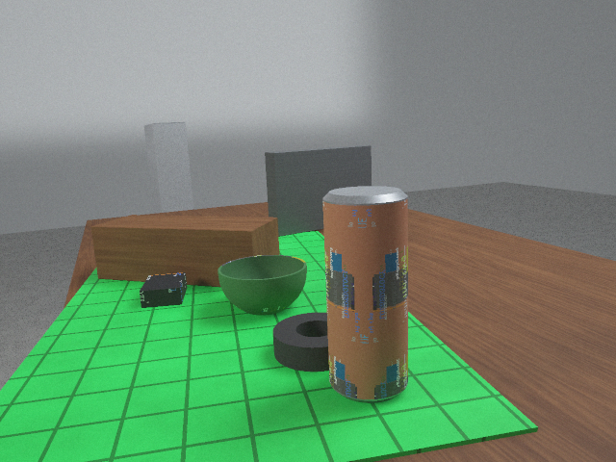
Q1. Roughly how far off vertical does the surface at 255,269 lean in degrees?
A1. 13

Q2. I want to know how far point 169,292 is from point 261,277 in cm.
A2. 9.5

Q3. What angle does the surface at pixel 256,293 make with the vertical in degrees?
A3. 10

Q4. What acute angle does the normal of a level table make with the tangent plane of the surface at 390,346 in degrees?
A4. 0

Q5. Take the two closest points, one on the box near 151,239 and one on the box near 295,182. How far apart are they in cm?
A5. 17.4

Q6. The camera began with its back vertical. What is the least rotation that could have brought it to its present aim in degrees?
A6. 12

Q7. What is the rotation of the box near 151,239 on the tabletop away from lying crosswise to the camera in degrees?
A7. 18

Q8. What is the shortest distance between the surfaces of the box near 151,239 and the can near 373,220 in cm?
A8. 20.7

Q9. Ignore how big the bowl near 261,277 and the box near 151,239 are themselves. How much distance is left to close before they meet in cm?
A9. 1.3

